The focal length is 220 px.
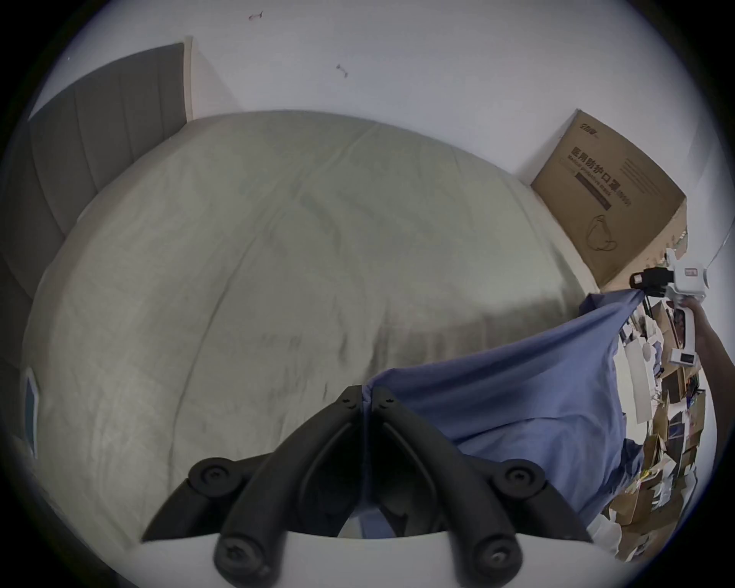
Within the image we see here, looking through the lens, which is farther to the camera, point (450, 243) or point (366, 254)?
point (450, 243)

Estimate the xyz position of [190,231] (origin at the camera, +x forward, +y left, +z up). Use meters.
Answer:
(0.206, 0.223, 0.080)

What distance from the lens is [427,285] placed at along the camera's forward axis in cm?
24.0

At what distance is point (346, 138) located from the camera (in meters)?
0.43

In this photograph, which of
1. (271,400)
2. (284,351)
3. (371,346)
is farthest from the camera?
(371,346)

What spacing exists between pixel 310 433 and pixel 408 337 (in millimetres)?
148

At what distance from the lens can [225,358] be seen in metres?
0.15

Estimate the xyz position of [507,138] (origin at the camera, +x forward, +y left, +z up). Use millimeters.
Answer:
(603, -559, 631)

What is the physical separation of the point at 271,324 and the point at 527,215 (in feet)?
2.15

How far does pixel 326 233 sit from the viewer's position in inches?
9.70

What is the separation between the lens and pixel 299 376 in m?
0.16

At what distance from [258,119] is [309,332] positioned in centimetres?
68.7

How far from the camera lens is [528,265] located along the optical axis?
0.33m

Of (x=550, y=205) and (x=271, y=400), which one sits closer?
(x=271, y=400)

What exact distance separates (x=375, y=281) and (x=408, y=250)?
69 millimetres

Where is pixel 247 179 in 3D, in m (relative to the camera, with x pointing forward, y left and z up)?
(0.277, 0.188, 0.182)

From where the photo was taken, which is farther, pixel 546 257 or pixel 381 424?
pixel 546 257

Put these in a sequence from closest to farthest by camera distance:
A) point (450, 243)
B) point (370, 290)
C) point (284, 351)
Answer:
point (284, 351), point (370, 290), point (450, 243)

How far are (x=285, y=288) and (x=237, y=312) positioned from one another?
2.04 inches

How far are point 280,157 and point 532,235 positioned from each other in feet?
1.88

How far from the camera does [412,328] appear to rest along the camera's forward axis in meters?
0.21

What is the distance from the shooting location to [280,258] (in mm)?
214

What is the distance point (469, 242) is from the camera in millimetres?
308
